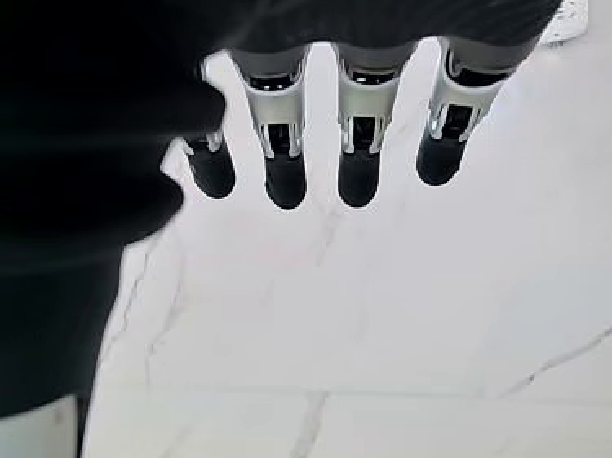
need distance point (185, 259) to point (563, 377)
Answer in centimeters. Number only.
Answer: 77.2
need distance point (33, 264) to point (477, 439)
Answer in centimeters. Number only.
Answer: 101.5
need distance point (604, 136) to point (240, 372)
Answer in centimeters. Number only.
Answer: 85.4
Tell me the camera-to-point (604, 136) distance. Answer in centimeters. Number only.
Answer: 69.8
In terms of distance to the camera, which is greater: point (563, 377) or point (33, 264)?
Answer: point (563, 377)
